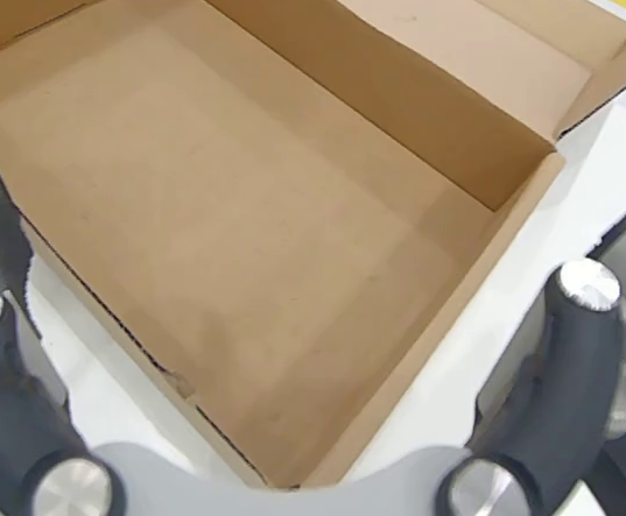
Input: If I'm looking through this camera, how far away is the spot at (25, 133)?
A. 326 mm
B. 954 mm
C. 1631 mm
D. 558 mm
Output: A
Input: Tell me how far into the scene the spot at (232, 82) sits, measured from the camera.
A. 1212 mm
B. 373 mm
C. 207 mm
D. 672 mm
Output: B
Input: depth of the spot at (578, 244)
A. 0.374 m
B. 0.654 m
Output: A
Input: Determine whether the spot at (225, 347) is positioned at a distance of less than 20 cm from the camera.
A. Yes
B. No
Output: B
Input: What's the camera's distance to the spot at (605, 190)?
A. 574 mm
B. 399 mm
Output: B
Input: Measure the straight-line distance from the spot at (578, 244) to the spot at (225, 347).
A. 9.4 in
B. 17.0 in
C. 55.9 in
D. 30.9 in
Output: A
